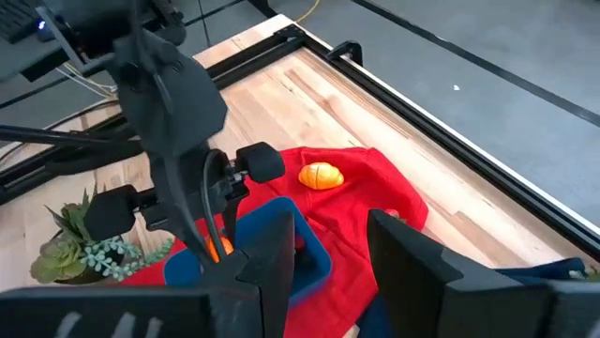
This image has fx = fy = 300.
the red cloth at <376, 188> distance (gripper tips): 37.4 cm
